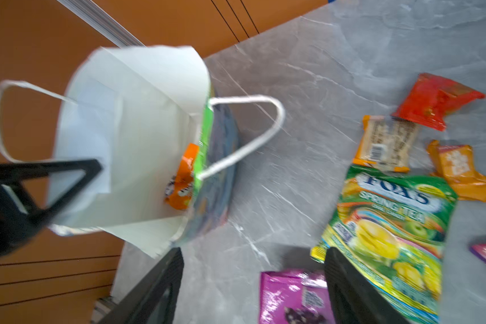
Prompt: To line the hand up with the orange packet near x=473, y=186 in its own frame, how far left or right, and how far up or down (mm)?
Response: To center the orange packet near x=473, y=186 on the tool axis, the gripper moves 279 mm to the right and 61 mm down.

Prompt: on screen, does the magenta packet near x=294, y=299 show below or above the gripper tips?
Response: The magenta packet near x=294, y=299 appears below the gripper tips in the image.

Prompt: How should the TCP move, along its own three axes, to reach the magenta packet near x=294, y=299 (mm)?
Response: Head 58 mm to the right, 202 mm down and 83 mm forward.

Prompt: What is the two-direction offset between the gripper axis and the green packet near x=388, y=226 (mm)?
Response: In the tool frame, pointing the fingers straight at the green packet near x=388, y=226 calls for a shift of 179 mm to the right and 111 mm down.

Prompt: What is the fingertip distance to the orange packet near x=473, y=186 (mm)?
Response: Looks like 313 mm.

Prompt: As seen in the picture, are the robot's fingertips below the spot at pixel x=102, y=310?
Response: No.

